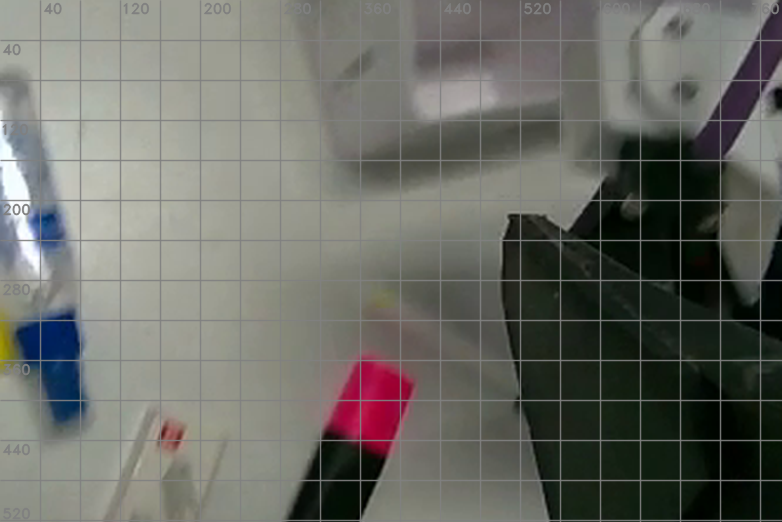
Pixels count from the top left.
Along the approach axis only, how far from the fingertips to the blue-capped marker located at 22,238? That'd be 0.095m.
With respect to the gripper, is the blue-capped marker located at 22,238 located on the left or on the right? Left for the blue-capped marker located at 22,238.
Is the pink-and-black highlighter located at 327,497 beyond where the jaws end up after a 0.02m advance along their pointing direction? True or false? true
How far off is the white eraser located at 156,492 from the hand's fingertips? That's about 0.217m.
